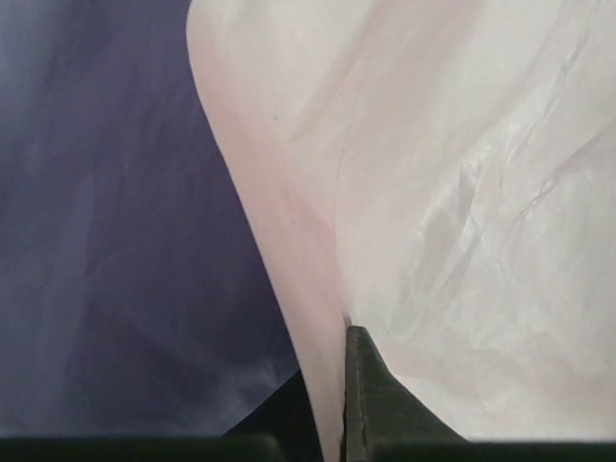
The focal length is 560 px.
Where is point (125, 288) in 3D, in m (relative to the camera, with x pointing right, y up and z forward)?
(-0.038, -0.012, 0.121)

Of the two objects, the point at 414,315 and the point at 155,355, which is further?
the point at 414,315

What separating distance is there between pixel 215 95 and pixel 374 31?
0.044m

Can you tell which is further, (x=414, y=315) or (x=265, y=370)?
(x=414, y=315)

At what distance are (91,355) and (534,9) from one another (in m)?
0.153

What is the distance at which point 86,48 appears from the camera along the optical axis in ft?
0.357

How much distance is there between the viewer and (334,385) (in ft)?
0.326

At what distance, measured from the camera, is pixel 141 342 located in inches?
4.95

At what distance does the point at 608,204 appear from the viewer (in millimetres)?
207

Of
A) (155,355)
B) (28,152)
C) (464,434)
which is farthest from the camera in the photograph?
(464,434)

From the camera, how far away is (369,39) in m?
0.139

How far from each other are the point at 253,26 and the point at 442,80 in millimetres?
57

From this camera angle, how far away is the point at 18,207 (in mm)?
108

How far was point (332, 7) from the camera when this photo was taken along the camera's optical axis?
132 mm

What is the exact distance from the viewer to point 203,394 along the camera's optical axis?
0.137 meters

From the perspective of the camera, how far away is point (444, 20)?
0.149 metres

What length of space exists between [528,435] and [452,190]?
0.114 meters

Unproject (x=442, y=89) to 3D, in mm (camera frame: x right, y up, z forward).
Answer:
(37, 39, 154)

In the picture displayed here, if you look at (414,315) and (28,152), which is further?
(414,315)

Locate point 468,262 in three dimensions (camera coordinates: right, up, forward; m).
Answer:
(0.050, -0.010, 0.171)

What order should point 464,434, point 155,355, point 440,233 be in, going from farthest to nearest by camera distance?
point 464,434 > point 440,233 > point 155,355

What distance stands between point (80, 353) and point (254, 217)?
0.155 feet
